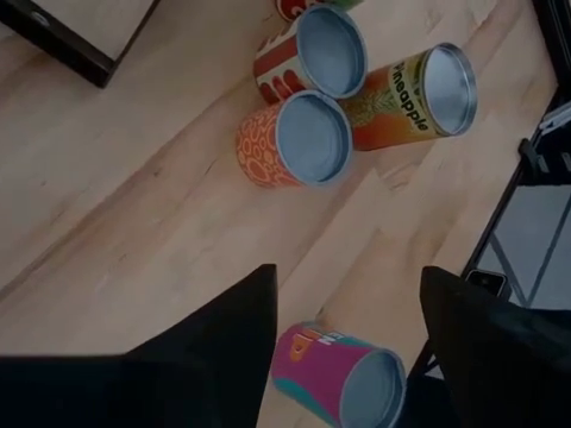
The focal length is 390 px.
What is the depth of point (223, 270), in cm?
28.0
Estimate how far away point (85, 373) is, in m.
0.034
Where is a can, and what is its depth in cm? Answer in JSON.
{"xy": [309, 57], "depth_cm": 25.9}
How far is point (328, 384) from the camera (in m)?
0.254
